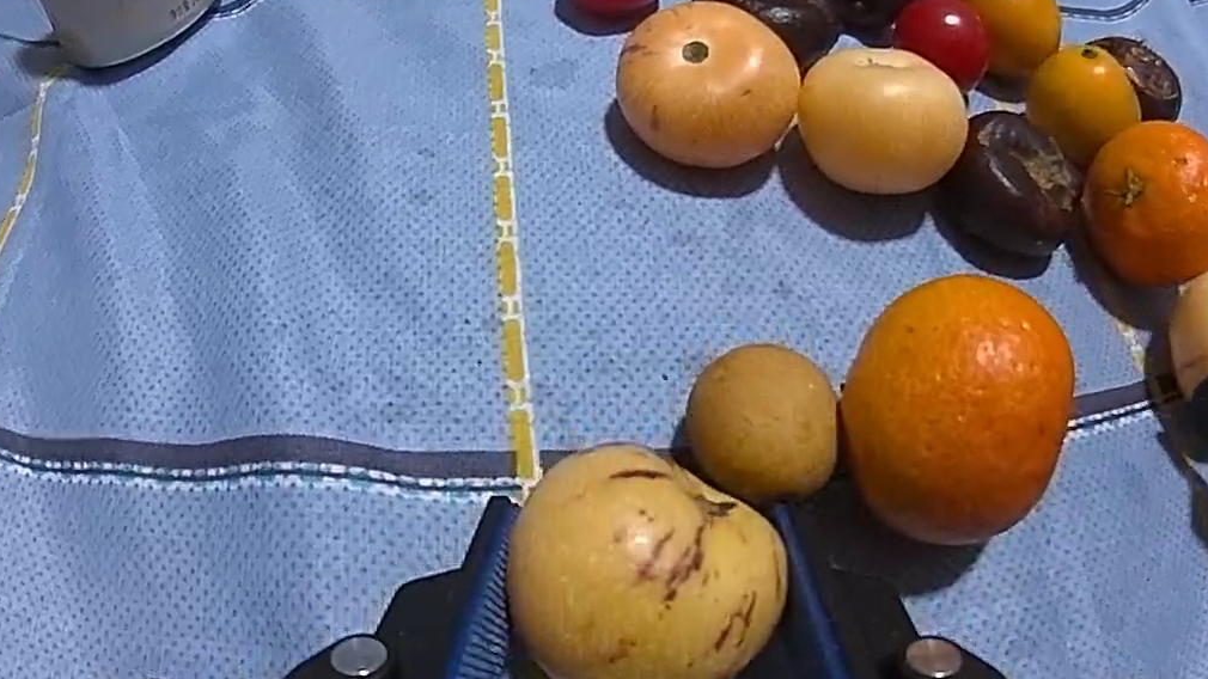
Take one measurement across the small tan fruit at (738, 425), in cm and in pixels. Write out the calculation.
True size ≈ 2.7 cm
Opposite edges: (682, 425), (839, 425)
Size in the image = 839 − 682 = 157 px
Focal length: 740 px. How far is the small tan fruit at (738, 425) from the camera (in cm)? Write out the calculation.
Depth = focal length × true size / size in the image = 740 × 2.7 / 157 = 12.7 cm
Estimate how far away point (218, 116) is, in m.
0.176
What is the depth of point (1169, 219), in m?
0.150
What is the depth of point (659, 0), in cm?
21.3
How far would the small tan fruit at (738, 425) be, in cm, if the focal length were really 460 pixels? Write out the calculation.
Depth = focal length × true size / size in the image = 460 × 2.7 / 157 = 7.9 cm
